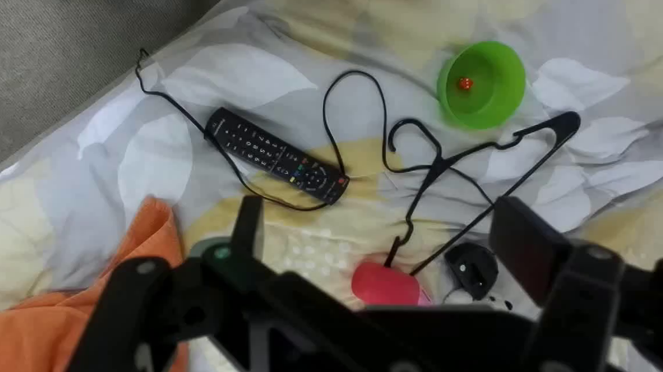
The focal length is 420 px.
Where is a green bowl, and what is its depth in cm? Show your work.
Position in the image: (482, 84)
Opposite edges: (436, 85), (525, 85)
Apparent size = 525 - 436 = 89 px
Real size ~ 12.3 cm
Depth = focal length * real size / apparent size = 420 * 12.3 / 89 = 58.0 cm
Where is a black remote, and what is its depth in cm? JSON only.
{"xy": [278, 157], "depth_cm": 57.6}
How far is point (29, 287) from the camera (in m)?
0.571
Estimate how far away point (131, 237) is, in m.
0.570
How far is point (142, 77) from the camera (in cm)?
54.1
